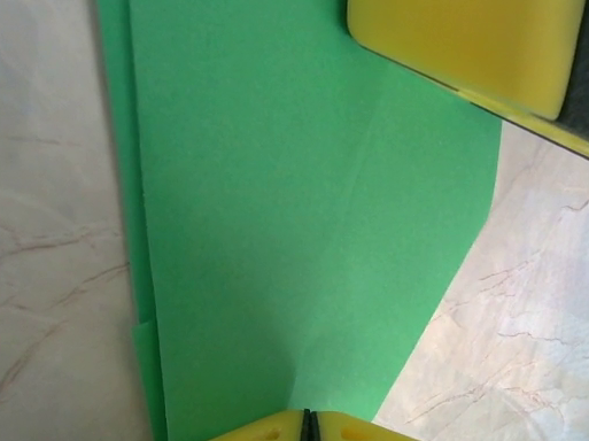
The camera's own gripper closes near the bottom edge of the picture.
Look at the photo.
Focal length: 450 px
(1) Which way and how far, on each of its three axes, should the hand travel to reach the green paper at (317, 180)? Give it in centimetres.
Solution: I'd say 0.1 cm to the right, 4.9 cm up and 1.5 cm forward.
